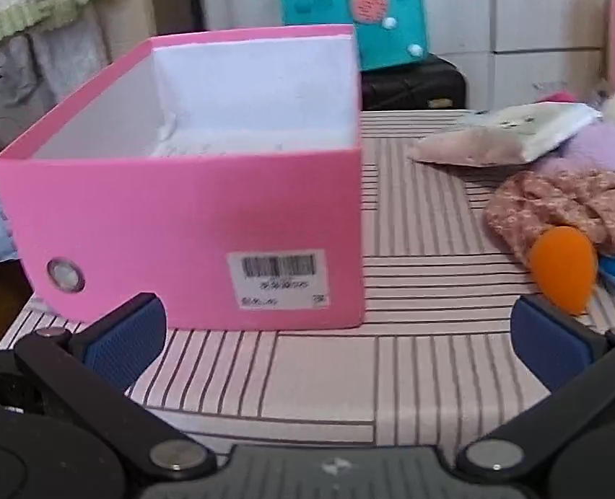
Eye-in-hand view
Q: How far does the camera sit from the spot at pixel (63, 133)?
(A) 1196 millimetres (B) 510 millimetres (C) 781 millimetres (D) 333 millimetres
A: (D)
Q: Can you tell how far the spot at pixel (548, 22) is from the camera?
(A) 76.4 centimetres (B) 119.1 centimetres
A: (B)
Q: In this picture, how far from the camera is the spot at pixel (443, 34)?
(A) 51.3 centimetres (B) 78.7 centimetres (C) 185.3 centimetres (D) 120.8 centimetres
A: (D)
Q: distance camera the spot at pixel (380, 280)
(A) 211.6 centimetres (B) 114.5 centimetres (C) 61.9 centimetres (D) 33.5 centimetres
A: (D)
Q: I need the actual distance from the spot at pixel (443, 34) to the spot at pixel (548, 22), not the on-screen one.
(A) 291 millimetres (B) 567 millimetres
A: (A)
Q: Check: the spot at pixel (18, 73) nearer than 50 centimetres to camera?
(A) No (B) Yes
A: (A)
